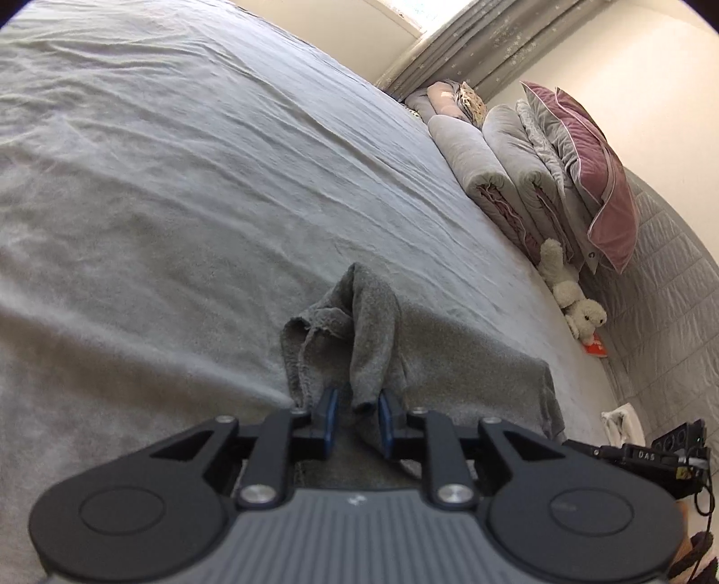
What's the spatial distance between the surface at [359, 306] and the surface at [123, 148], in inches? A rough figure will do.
approx. 7 inches

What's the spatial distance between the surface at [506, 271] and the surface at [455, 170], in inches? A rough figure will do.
approx. 18 inches

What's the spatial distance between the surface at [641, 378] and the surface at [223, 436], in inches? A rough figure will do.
approx. 48 inches

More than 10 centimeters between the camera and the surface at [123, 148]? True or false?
true

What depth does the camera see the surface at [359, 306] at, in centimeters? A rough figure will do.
approx. 18 centimeters

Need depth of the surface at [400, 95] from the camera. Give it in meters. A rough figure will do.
approx. 2.00 meters

